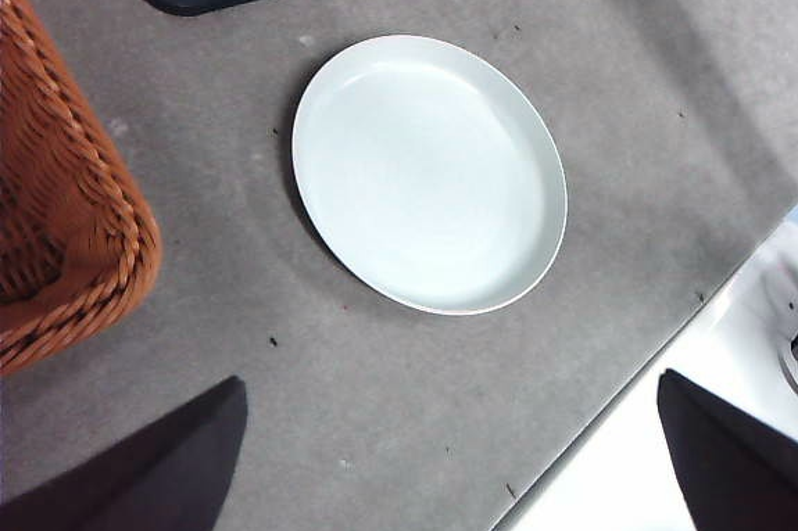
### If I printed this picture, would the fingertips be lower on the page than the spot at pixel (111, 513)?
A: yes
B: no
B

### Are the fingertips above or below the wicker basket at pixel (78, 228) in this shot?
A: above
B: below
B

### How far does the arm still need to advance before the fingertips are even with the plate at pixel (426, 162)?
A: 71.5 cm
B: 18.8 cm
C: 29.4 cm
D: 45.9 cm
C

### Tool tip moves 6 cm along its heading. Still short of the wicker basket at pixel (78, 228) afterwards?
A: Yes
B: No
A

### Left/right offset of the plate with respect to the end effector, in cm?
Left 1.9 cm

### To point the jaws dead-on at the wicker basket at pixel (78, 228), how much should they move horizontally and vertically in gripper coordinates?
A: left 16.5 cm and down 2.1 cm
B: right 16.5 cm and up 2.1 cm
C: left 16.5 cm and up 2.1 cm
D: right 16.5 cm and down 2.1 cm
A

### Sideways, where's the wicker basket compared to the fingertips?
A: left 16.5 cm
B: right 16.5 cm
A

